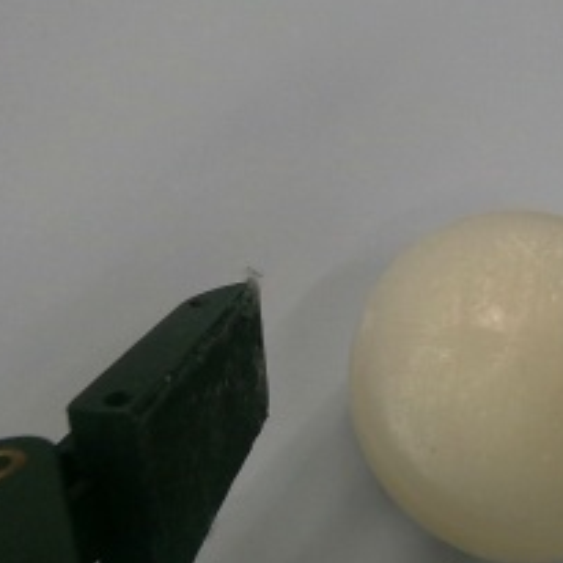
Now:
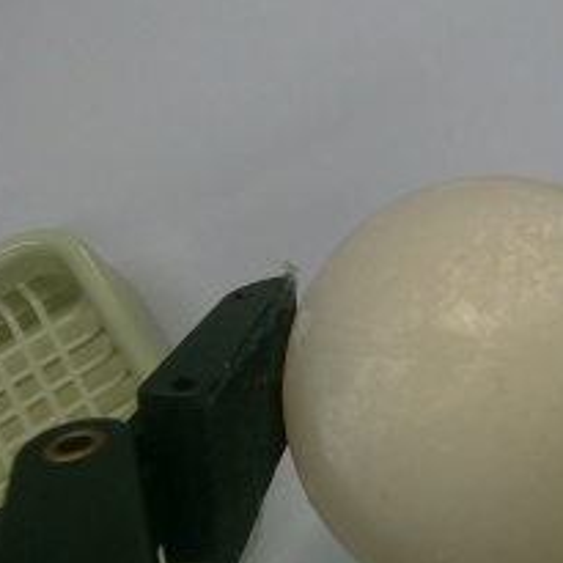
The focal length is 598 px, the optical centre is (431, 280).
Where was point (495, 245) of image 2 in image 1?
moved
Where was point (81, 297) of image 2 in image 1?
out of view
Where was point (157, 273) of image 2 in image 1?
out of view
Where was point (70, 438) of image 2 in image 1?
on the gripper
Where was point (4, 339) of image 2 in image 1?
out of view
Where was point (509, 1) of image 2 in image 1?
out of view
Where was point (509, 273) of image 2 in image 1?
moved
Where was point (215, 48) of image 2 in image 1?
out of view
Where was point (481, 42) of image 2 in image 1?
out of view
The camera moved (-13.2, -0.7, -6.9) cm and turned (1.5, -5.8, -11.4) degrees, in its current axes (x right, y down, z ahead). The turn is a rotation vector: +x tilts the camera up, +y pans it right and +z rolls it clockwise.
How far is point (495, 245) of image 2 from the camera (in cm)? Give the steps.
Same point in image 1: it moved, so can't triangulate
Estimated depth ≈ 8.2 cm
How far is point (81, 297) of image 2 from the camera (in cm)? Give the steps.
Same point in image 1: out of view, so can't triangulate
Estimated depth ≈ 19.7 cm
